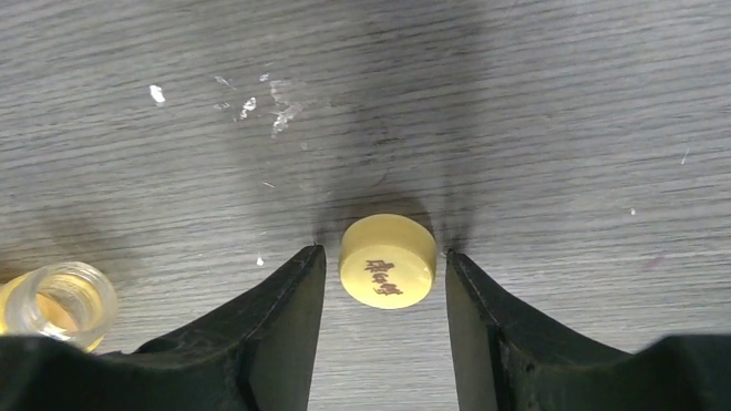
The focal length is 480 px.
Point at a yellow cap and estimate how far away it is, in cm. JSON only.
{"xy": [388, 245], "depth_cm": 13.4}
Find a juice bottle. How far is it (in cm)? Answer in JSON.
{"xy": [55, 302], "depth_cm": 14.1}
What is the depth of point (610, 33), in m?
0.107
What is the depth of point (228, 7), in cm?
11.0
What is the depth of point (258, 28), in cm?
11.3
